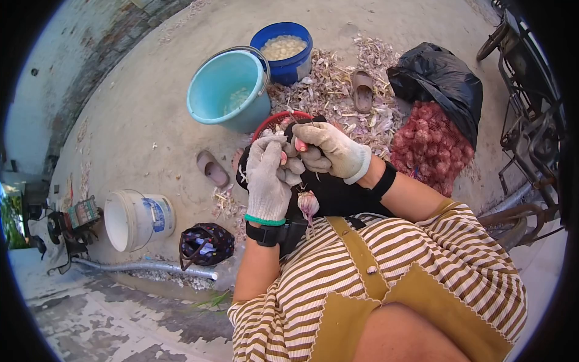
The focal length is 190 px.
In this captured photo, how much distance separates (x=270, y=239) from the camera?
0.958 ft

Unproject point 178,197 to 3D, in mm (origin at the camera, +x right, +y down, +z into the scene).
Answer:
(-629, 91, 929)

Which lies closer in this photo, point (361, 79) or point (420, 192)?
point (420, 192)

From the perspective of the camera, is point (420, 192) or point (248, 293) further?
point (248, 293)

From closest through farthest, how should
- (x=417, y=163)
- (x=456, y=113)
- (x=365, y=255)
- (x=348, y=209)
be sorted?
(x=365, y=255) → (x=348, y=209) → (x=456, y=113) → (x=417, y=163)

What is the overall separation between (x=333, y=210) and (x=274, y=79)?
65.2 centimetres

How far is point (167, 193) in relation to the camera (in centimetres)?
94.1

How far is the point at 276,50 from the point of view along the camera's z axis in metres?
0.685

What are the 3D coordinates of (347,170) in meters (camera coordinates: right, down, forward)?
(0.092, -0.016, 0.290)

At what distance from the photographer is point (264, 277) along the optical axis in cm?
28.2

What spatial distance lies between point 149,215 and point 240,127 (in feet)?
2.003

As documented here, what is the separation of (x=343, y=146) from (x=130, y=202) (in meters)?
0.876

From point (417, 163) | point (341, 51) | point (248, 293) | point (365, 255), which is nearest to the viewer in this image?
point (365, 255)

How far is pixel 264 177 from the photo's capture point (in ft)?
0.869

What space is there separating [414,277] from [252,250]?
0.239m

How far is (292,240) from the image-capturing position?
0.315 m

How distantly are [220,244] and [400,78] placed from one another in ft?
3.441

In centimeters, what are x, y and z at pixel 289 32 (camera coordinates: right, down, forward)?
(0.5, -68.1, 66.3)

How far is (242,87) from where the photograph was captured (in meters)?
0.848

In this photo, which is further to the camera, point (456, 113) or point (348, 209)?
point (456, 113)

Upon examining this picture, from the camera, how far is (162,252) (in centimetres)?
92.3

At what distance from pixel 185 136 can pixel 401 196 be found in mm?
1050

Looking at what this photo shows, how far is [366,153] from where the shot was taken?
26.8cm
